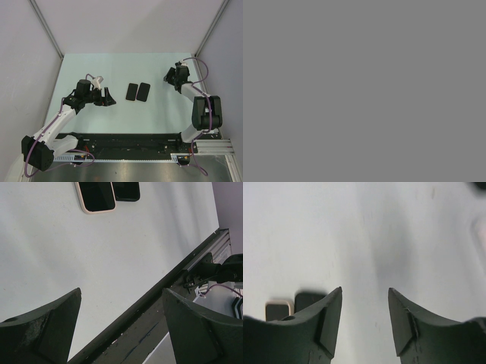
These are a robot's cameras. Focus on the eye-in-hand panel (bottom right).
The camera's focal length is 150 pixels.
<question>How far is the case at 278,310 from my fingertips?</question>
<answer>245 millimeters</answer>
